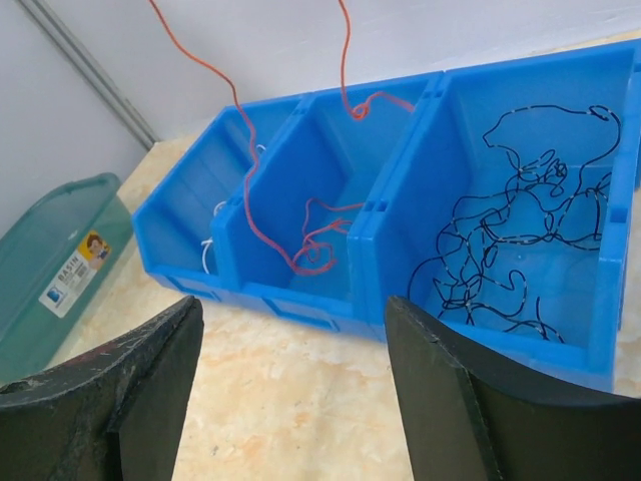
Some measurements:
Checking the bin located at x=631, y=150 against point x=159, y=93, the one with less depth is the bin located at x=631, y=150.
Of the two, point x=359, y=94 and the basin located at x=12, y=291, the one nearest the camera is point x=359, y=94.
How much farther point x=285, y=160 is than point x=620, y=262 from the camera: 23.2 centimetres.
